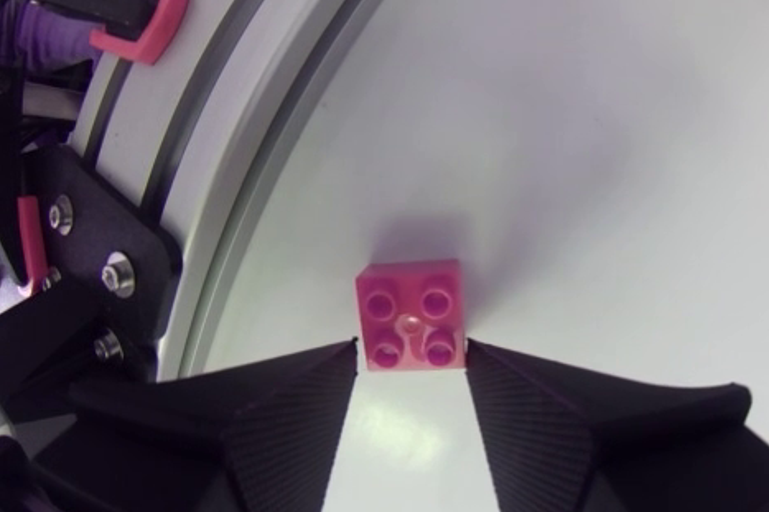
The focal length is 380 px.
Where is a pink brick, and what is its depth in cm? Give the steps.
Pixel: (410, 300)
Edge pixels: (361, 319), (461, 313)
Span in pixels = sqrt((461 - 361)**2 + (319 - 313)**2) = 100 px
True span ~ 3.5 cm
Depth = focal length * true span / span in pixels = 380 * 3.5 / 100 = 13.3 cm
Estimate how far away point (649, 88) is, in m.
0.110
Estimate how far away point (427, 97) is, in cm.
11.9
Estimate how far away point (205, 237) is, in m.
0.099
